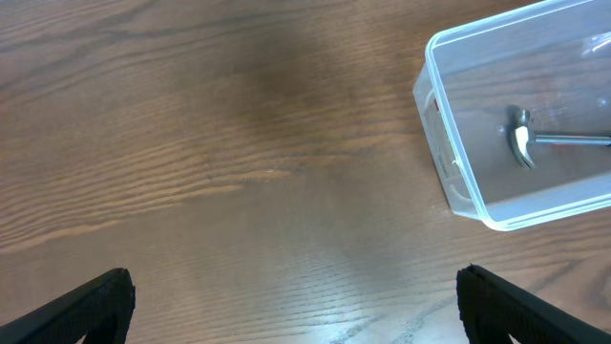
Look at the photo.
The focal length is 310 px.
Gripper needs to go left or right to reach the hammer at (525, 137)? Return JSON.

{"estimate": "right"}

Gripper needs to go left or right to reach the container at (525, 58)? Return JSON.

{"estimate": "right"}

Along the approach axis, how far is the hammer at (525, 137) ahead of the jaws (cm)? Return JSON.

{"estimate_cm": 27.1}

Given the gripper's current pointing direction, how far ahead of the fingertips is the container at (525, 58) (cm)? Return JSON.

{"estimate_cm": 32.3}

